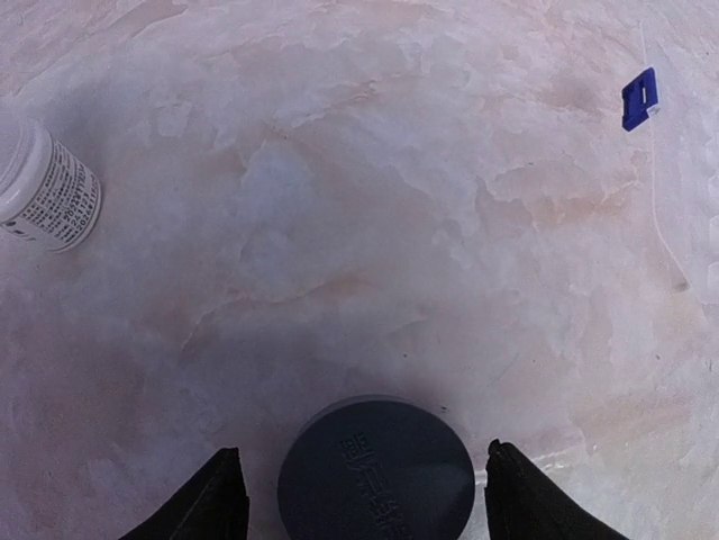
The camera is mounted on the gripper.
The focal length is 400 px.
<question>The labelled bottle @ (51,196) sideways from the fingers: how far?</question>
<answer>Left by 3.7 inches</answer>
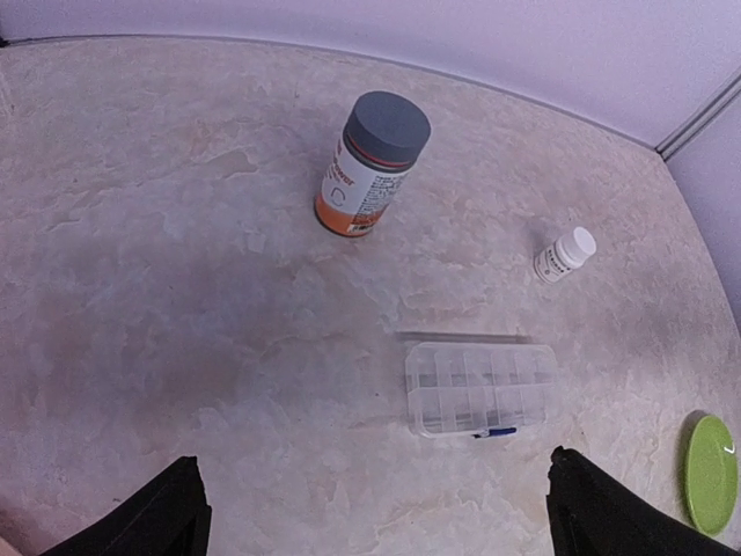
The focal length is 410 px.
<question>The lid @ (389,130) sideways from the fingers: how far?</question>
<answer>Right by 0.4 inches</answer>
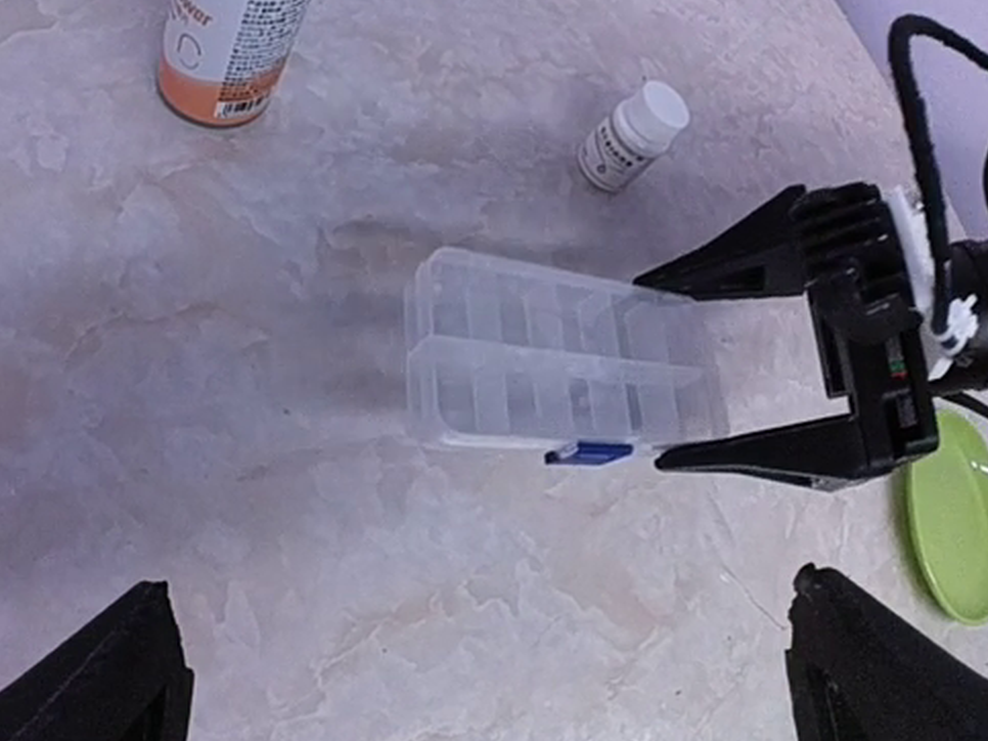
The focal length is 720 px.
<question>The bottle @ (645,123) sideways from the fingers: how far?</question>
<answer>Right by 3.2 inches</answer>
